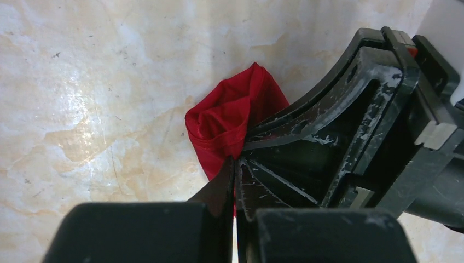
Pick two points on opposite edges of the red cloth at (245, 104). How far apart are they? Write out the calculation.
Actual size ≈ 7.0 cm
Opposite edges: (195, 150), (273, 80)
Size in the image = √((273 - 195)² + (150 - 80)²) = 105 px
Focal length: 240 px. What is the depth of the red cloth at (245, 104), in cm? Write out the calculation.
Distance = focal length × actual size / size in the image = 240 × 7.0 / 105 = 16.0 cm
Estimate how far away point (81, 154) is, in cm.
16.3
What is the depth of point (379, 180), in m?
0.098
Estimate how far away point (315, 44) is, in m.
0.173
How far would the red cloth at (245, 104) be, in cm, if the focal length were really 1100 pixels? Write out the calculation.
Distance = focal length × actual size / size in the image = 1100 × 7.0 / 105 = 73.3 cm
